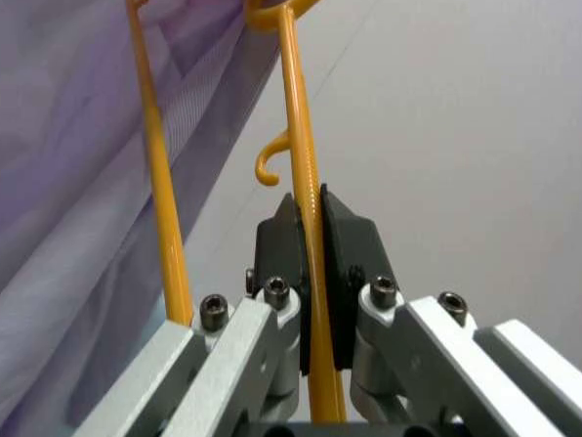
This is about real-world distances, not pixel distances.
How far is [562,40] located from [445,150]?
0.353m

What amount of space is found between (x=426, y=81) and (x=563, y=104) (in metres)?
0.304

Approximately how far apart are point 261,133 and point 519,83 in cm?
60.4

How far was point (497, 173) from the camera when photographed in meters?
0.706

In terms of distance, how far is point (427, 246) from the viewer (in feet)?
2.225

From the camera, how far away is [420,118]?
737mm

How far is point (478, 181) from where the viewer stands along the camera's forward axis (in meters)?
0.707

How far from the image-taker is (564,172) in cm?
70.1

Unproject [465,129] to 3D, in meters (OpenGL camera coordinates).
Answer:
(0.395, 0.151, -0.727)

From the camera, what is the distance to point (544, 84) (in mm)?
741

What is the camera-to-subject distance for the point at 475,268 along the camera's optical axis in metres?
0.671

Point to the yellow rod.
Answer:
(296, 109)

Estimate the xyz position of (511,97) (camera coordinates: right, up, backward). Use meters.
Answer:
(0.506, 0.209, -0.739)

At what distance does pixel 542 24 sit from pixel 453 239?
1.521ft

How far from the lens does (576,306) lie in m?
0.660
